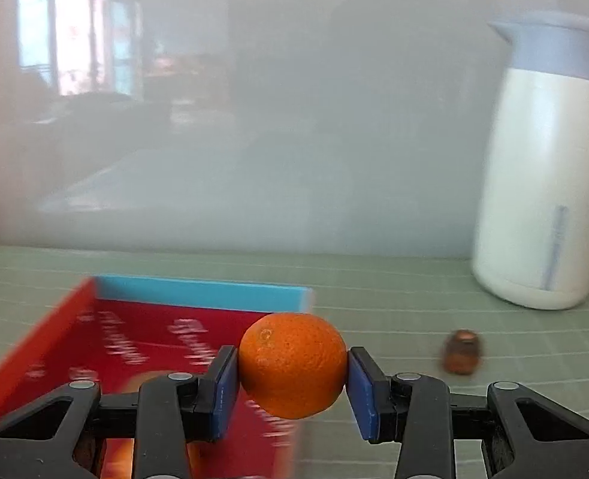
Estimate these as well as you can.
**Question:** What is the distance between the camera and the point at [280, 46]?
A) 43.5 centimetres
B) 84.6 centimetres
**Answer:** A

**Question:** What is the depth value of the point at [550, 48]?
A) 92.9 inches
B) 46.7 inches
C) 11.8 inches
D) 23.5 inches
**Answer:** C

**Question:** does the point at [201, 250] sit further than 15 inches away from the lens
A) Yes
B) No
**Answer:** A

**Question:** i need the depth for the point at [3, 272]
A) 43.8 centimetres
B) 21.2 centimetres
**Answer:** A

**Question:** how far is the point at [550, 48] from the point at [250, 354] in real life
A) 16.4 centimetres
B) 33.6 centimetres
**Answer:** B

